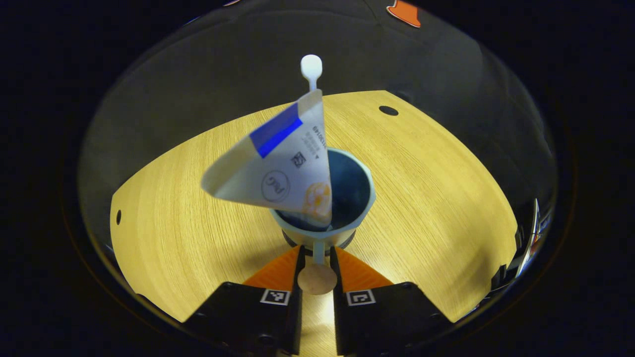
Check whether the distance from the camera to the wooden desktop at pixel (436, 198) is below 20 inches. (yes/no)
Yes.
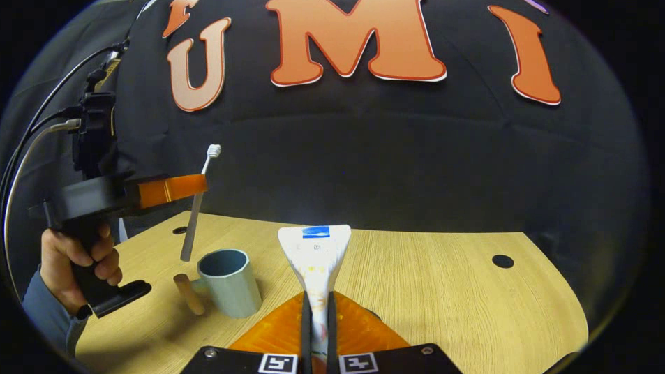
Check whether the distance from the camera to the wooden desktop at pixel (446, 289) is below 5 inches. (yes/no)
No.
